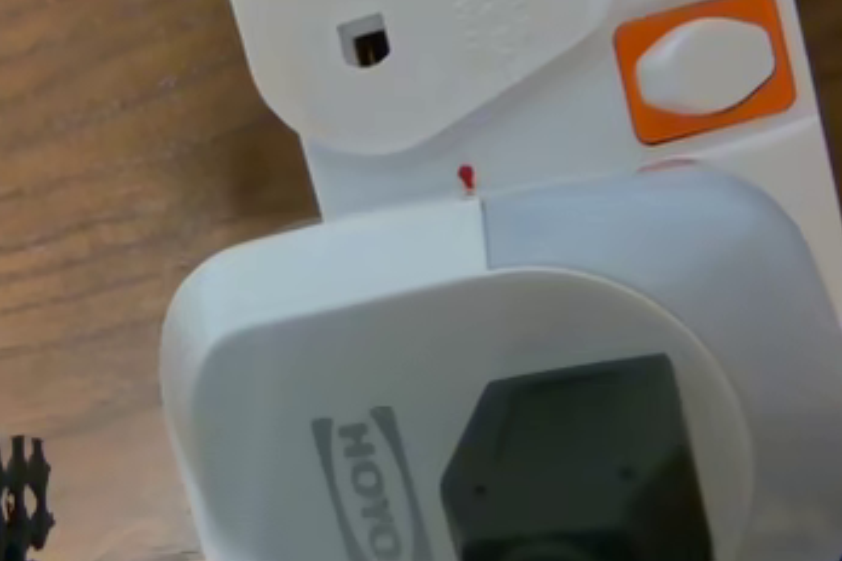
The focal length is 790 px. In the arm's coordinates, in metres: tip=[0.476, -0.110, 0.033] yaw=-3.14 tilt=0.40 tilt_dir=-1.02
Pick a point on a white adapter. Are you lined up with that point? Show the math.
White adapter: at (497, 417)
Going straight down, the gripper lands at: (365, 504)
Error right in the picture ≈ 0.017 m
Error up in the picture ≈ 0.021 m
Picture right, in the arm's axes = (cos(yaw), sin(yaw)) = (cos(-3.14), sin(-3.14)) = (-1.000, -0.002)
Picture up, in the arm's axes = (-sin(yaw), cos(yaw)) = (0.002, -1.000)
Move = error right * picture right + error up * picture up = 0.017 * (-1.000, -0.002) + 0.021 * (0.002, -1.000) = (-0.017, -0.021) m
New position = tip + move = (0.476, -0.110) + (-0.017, -0.021) = (0.459, -0.131) m
Length of the move = sqrt((-0.017)^2 + (-0.021)^2) = 0.027 m
Lined up (within 0.02 m)? 0.027 >= 0.02, so no
